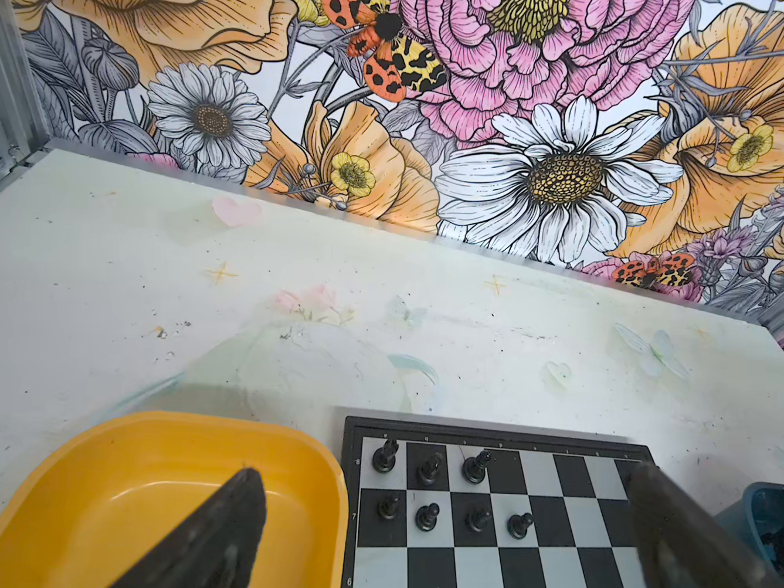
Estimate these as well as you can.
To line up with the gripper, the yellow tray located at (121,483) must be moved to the right in this image.
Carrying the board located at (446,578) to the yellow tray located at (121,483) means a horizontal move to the left in the frame.
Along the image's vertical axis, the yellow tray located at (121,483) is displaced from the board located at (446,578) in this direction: up.
